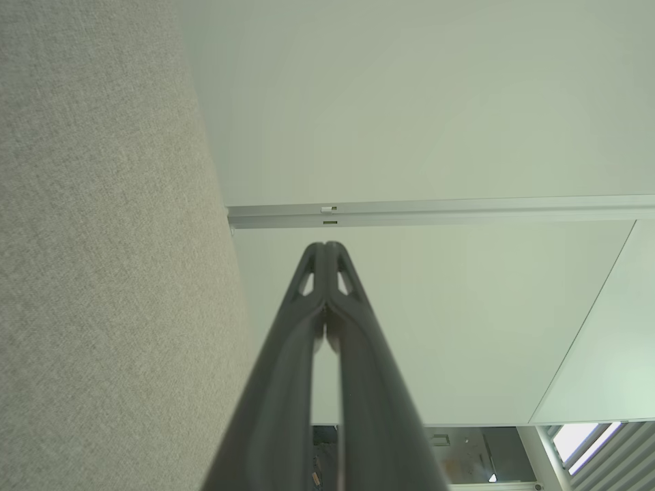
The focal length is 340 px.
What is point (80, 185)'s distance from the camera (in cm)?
17.4

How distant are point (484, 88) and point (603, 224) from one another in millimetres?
440

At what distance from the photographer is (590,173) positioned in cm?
68.2

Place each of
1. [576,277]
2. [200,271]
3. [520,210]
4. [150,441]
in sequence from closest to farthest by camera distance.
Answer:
[150,441], [200,271], [520,210], [576,277]

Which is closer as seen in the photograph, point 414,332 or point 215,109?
point 215,109

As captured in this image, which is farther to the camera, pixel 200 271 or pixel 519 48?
pixel 519 48

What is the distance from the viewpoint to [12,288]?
0.449 feet

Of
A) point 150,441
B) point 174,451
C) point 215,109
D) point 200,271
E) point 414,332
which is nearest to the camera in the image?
point 150,441

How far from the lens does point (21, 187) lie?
140 mm

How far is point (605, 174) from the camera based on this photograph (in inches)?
26.88

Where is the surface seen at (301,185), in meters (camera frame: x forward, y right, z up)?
(0.738, -0.057, 0.135)

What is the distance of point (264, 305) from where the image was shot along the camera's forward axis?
966 millimetres

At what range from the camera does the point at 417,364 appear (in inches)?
42.14

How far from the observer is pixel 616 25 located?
53.0 centimetres

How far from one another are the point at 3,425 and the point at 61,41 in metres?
0.186

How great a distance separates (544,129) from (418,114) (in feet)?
0.790

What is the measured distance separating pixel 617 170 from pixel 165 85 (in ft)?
2.741

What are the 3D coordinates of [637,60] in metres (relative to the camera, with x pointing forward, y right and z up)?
(0.557, 0.537, 0.320)

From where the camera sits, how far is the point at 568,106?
609mm

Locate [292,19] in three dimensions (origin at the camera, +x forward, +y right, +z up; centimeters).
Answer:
(56.0, -6.1, 39.5)

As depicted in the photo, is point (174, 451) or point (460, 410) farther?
point (460, 410)

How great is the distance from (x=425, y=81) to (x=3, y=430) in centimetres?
68.4

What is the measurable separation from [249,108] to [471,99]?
424 mm
